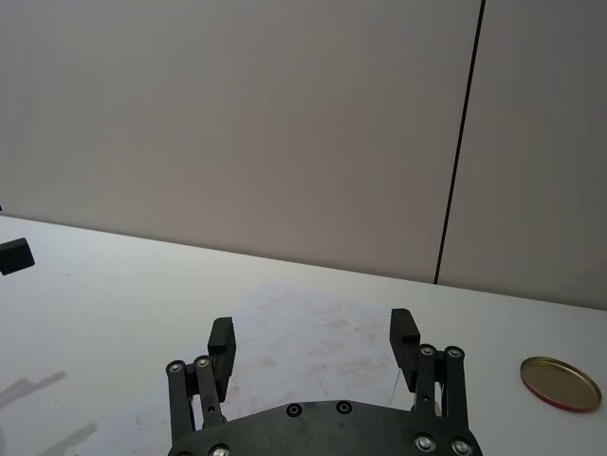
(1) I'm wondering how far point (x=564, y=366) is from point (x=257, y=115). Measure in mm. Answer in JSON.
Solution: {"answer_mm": 463}
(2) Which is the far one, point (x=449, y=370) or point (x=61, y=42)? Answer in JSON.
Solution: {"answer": "point (x=61, y=42)"}
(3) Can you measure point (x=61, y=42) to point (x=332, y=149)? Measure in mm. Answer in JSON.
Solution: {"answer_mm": 432}
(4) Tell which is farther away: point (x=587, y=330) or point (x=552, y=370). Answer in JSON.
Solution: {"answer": "point (x=587, y=330)"}
